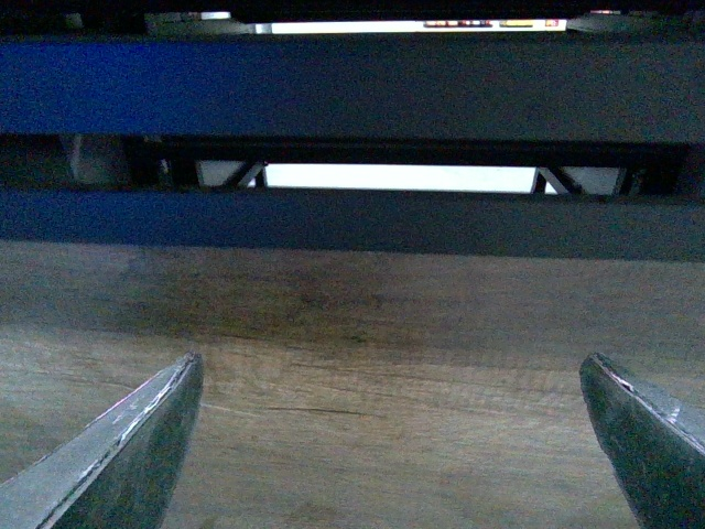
distance camera to the surface at (68, 488) (cm): 6.1
measured distance the surface at (610, 313) to the surface at (630, 497) (cm): 15.5
range the surface at (649, 429) to the surface at (68, 488) (cm): 9.5
